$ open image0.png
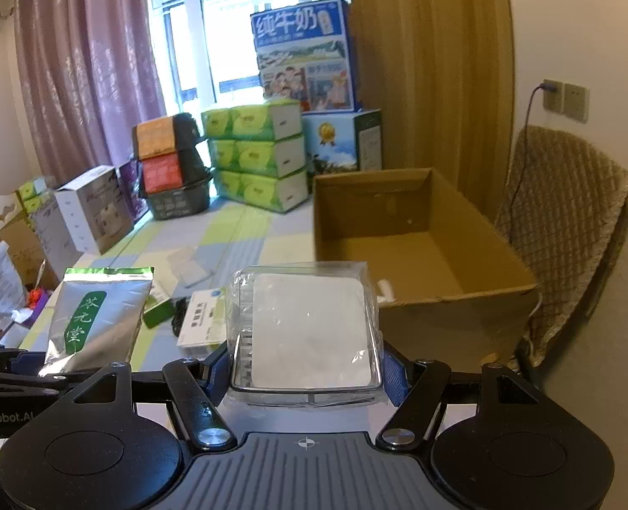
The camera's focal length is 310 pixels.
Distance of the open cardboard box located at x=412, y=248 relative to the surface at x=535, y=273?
43.9 cm
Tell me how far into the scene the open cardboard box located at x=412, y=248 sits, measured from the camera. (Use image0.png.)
54.0 cm
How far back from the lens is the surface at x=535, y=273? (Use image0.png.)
68.6 cm
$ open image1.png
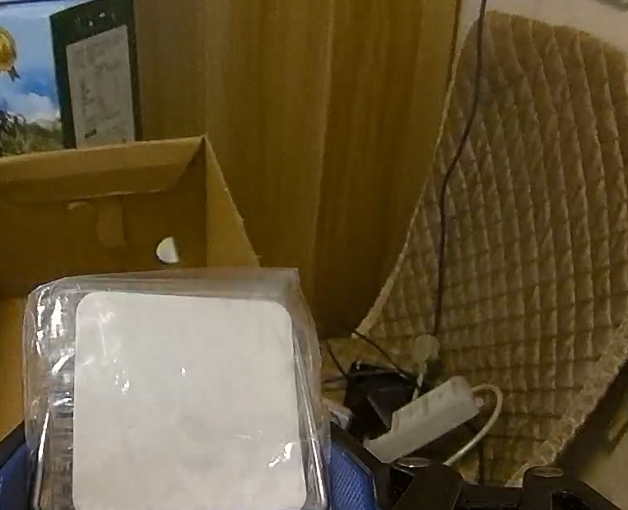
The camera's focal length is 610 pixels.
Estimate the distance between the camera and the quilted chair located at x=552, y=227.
64.4 cm
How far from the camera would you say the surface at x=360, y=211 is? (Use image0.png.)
55.3 cm
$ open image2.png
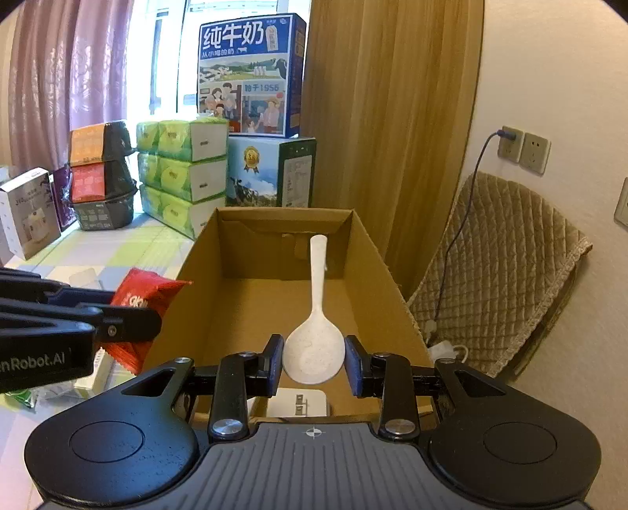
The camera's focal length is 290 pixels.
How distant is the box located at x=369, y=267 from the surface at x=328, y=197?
45.1 cm
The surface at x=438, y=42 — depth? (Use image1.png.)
85.5 cm
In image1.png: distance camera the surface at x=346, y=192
93.6 cm
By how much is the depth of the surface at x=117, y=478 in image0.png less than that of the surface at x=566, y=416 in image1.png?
56.6 cm
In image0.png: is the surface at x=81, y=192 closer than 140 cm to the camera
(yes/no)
yes
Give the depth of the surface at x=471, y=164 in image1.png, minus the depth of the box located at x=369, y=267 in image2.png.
40.7 cm
